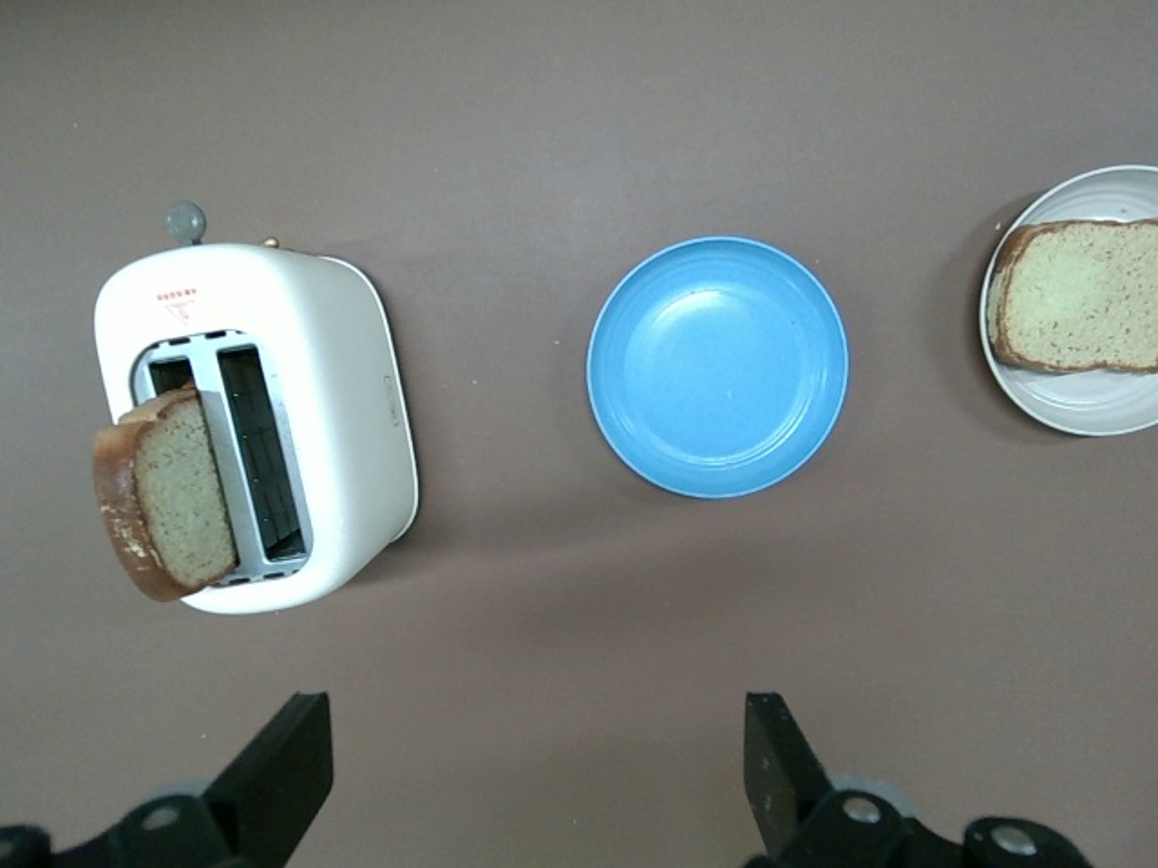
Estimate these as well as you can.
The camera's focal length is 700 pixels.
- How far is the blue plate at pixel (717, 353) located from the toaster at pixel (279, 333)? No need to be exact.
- 32 cm.
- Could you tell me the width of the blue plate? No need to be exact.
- 20 cm.
